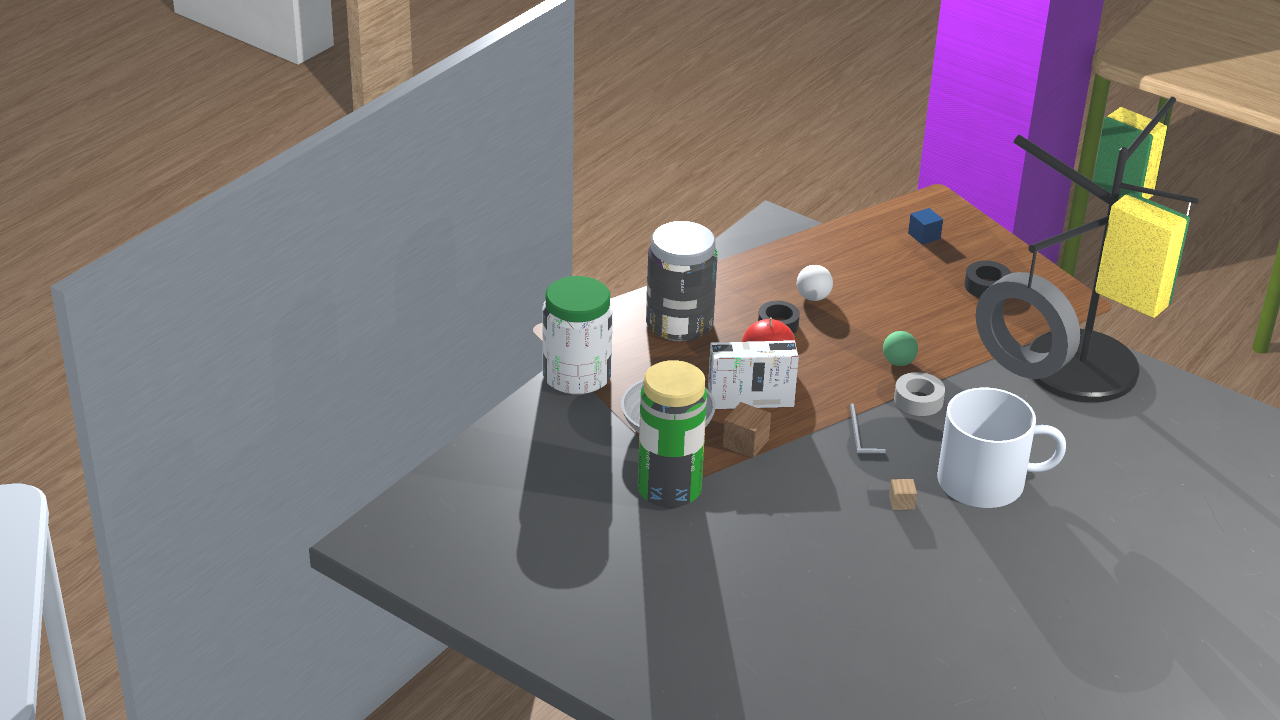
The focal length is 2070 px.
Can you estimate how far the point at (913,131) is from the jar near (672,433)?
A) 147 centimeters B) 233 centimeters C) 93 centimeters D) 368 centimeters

B

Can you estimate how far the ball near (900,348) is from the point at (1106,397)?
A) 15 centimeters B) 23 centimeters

B

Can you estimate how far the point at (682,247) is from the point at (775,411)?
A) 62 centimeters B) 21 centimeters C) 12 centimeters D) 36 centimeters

B

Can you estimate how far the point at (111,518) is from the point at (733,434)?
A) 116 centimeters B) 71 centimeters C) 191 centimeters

B

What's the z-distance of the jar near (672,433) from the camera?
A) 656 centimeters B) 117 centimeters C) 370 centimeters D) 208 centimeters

D

